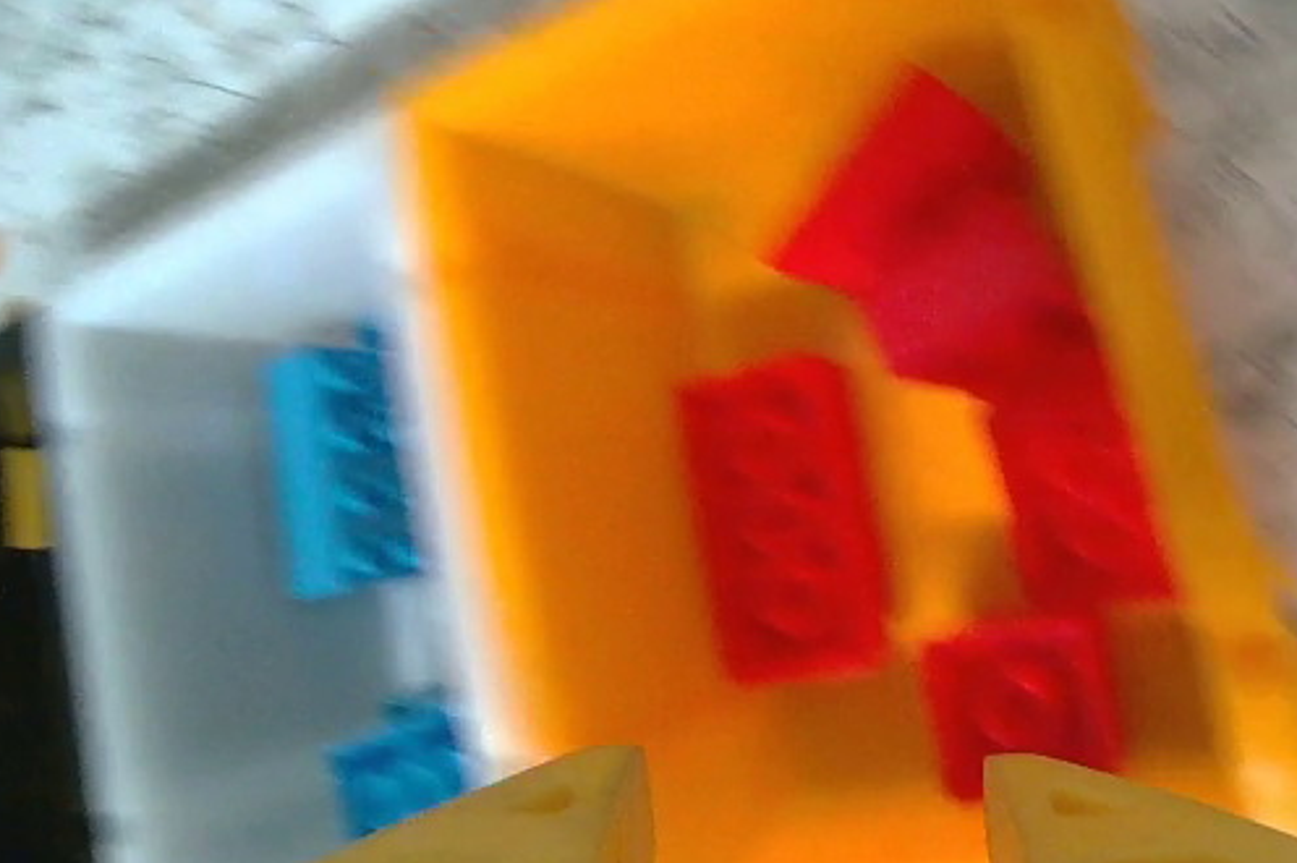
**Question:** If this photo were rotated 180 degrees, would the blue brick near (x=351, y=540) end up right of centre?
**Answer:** Yes.

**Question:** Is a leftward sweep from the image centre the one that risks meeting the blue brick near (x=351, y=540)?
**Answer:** Yes.

